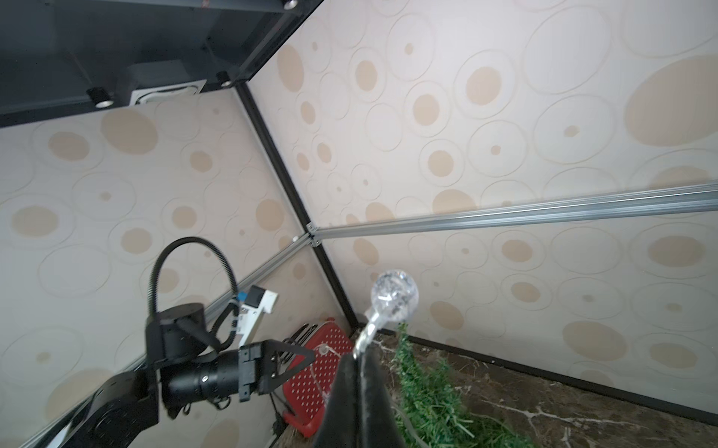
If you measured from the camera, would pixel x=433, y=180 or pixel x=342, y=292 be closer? pixel x=433, y=180
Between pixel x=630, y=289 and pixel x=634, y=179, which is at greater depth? pixel x=630, y=289
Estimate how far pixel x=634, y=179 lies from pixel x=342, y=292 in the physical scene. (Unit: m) 0.891 metres
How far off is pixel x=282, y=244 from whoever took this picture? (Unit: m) 0.895 metres
